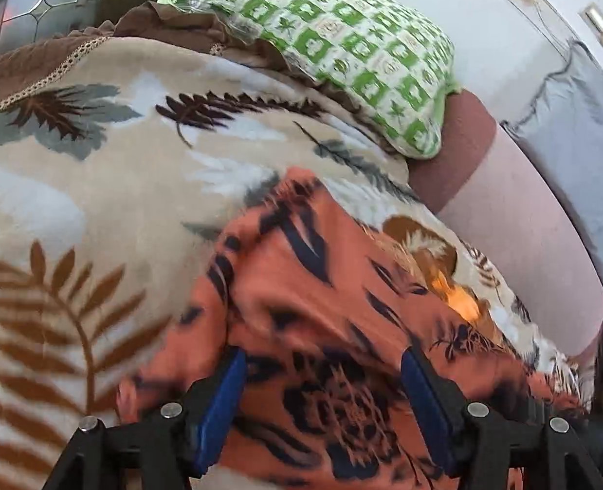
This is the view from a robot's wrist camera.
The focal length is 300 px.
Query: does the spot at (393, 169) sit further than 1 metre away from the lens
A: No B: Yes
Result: A: No
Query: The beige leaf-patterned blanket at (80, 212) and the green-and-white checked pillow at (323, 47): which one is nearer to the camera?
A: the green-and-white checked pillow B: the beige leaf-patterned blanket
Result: B: the beige leaf-patterned blanket
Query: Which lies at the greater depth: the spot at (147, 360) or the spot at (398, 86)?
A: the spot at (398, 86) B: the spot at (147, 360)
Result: A: the spot at (398, 86)
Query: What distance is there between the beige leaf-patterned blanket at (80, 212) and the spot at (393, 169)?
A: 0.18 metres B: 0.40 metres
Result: B: 0.40 metres
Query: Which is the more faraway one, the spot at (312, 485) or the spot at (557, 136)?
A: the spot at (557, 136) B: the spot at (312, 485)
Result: A: the spot at (557, 136)
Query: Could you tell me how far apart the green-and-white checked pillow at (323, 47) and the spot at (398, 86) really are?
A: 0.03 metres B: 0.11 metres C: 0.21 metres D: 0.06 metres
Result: B: 0.11 metres
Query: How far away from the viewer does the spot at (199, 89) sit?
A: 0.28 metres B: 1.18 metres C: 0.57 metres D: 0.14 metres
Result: A: 0.28 metres
